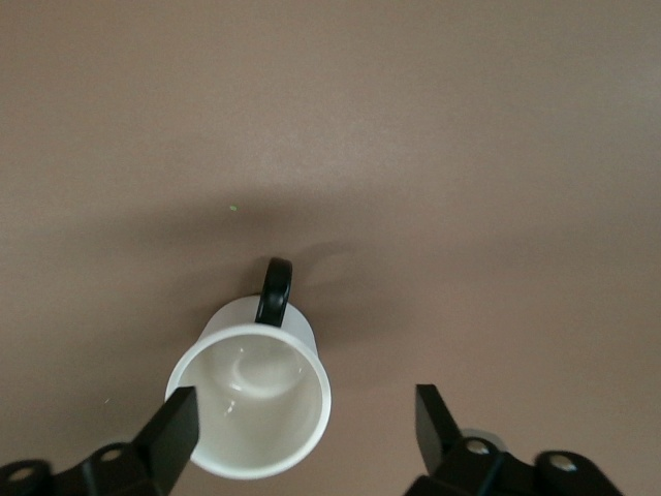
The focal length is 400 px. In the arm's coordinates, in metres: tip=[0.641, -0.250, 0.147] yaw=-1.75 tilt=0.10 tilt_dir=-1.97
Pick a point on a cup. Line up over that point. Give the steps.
Cup: pixel (253, 367)
Spot straight below the gripper: (298, 298)
Offset right in the image ≈ -0.038 m
Offset up in the image ≈ -0.056 m
Image right, in the arm's axes = (cos(yaw), sin(yaw)) = (cos(-1.75), sin(-1.75)) = (-0.178, -0.984)
Image up, in the arm's axes = (-sin(yaw), cos(yaw)) = (0.984, -0.178)
Move = offset right * image right + offset up * image up = -0.038 * (-0.178, -0.984) + (-0.056) * (0.984, -0.178) = (-0.048, 0.047) m
New position = tip + move = (0.641, -0.250) + (-0.048, 0.047) = (0.593, -0.203) m
Length of the move = sqrt((-0.048)^2 + 0.047^2) = 0.067 m
Lined up already (within 0.02 m)? 0.067 >= 0.02, so no
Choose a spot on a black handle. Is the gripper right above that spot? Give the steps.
Black handle: pixel (276, 286)
Spot straight below the gripper: (298, 298)
Offset right in the image ≈ -0.015 m
Offset up in the image ≈ 0.022 m
Image right, in the arm's axes = (cos(yaw), sin(yaw)) = (cos(-1.75), sin(-1.75)) = (-0.178, -0.984)
Image up, in the arm's axes = (-sin(yaw), cos(yaw)) = (0.984, -0.178)
Move = offset right * image right + offset up * image up = -0.015 * (-0.178, -0.984) + 0.022 * (0.984, -0.178) = (0.024, 0.011) m
New position = tip + move = (0.641, -0.250) + (0.024, 0.011) = (0.665, -0.239) m
Length of the move = sqrt(0.024^2 + 0.011^2) = 0.026 m
Lined up (within 0.02 m)? 0.026 >= 0.02, so no
